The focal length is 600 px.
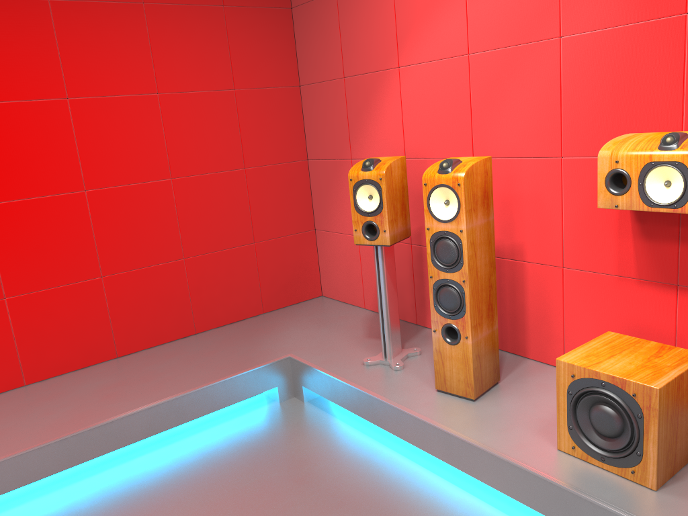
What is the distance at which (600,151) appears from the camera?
2228mm

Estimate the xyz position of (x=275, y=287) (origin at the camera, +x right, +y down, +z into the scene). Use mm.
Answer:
(-475, 204, 4152)

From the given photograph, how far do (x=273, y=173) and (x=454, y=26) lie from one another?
1605 millimetres

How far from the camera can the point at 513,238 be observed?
2.91m

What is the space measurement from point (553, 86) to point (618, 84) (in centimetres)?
29

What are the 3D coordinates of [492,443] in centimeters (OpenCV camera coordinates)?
(57, 71, 227)

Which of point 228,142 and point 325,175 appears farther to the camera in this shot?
point 325,175

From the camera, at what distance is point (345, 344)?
3.42m

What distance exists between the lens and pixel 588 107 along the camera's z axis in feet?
8.07

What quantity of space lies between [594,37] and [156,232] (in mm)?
2561

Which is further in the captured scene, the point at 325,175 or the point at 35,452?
the point at 325,175

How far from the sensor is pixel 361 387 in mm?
2845

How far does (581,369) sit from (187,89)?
2.73m

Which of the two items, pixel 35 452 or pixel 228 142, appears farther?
pixel 228 142

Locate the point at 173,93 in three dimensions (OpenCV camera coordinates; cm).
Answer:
(-102, -98, 355)

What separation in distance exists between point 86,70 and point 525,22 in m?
2.29

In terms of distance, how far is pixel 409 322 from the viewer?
3.67 m

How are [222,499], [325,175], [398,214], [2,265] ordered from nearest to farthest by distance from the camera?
[222,499] < [398,214] < [2,265] < [325,175]

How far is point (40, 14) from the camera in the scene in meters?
3.08

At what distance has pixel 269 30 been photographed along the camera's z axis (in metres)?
3.88

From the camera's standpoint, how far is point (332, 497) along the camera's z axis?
8.03ft

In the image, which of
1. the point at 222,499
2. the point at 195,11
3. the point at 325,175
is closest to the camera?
the point at 222,499

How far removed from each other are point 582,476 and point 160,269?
260 cm
